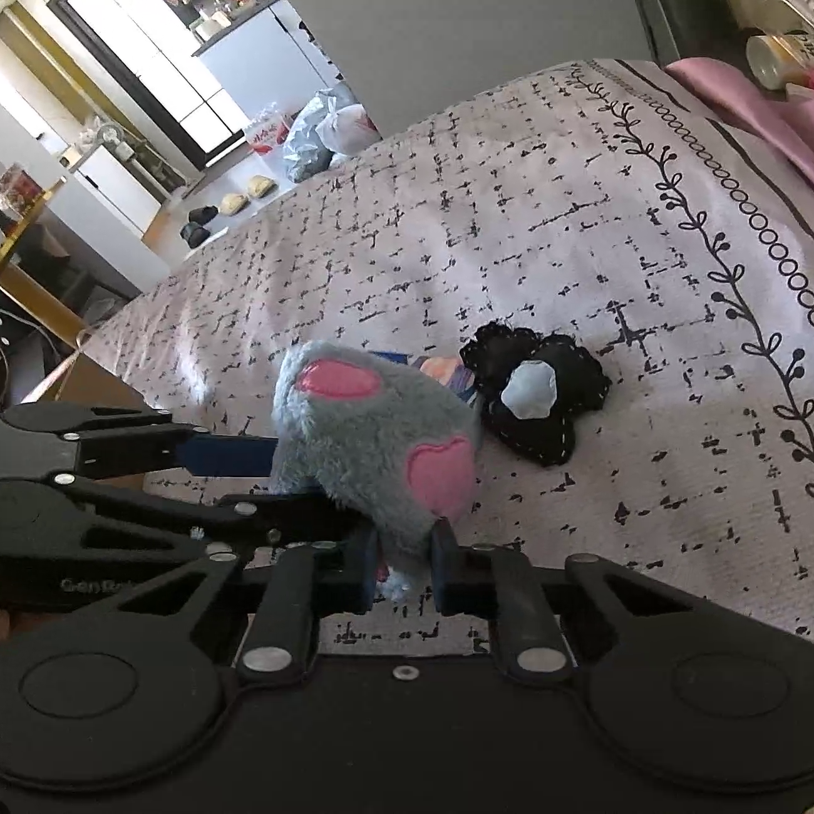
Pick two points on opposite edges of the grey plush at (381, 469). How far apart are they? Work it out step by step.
True span: about 7.0 cm
Edges: (273, 399), (456, 517)
Span in the image = sqrt((456 - 273)^2 + (517 - 399)^2) = 218 px
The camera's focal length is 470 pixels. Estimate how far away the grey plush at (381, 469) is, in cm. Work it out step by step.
Distance from the camera = focal length * true span / span in the image = 470 * 7.0 / 218 = 15.1 cm
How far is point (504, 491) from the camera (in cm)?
19.8
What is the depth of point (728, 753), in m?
0.032
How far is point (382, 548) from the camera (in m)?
0.130
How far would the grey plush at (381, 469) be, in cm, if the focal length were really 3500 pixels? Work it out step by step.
Distance from the camera = focal length * true span / span in the image = 3500 * 7.0 / 218 = 112.4 cm
